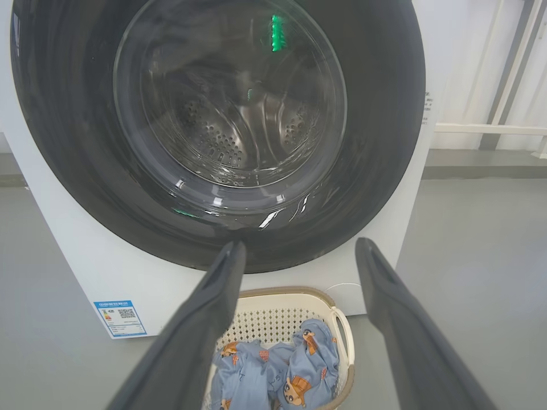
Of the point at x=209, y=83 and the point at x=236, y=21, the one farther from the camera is the point at x=209, y=83.
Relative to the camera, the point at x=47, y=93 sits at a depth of 33.1 cm.
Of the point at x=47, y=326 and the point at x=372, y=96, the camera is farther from the point at x=47, y=326.
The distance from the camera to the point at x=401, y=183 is 44.1 cm.
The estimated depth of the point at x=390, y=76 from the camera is 30.8 cm.
